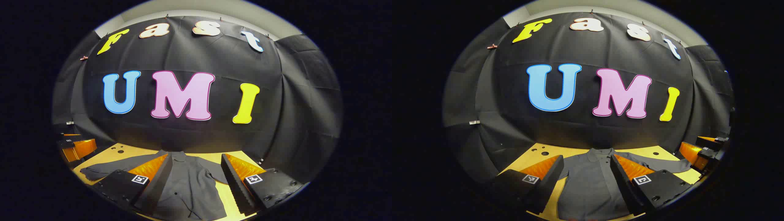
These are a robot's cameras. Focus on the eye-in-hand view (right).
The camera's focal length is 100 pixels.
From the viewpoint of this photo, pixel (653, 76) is 47.0 cm away.
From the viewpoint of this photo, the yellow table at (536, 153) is 55.5 cm away.
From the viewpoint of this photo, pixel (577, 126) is 58.8 cm away.
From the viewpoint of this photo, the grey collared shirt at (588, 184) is 31.9 cm away.
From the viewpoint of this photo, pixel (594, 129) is 59.5 cm away.
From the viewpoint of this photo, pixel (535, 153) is 55.4 cm away.
